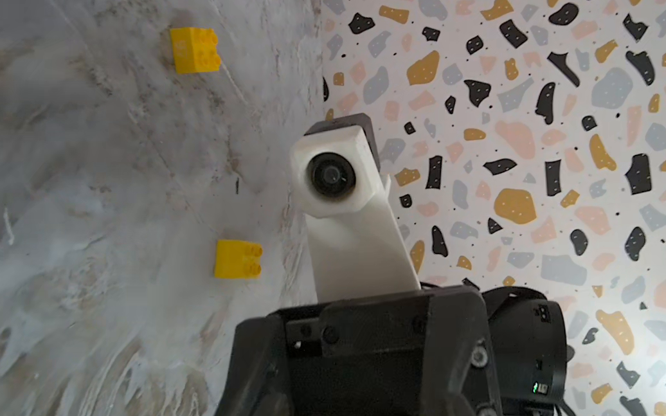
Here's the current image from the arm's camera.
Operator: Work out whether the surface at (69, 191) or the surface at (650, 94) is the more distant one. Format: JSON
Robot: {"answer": "surface at (650, 94)"}
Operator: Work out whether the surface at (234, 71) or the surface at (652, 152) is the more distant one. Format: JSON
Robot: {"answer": "surface at (652, 152)"}
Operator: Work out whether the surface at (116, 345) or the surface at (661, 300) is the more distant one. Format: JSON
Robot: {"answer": "surface at (661, 300)"}
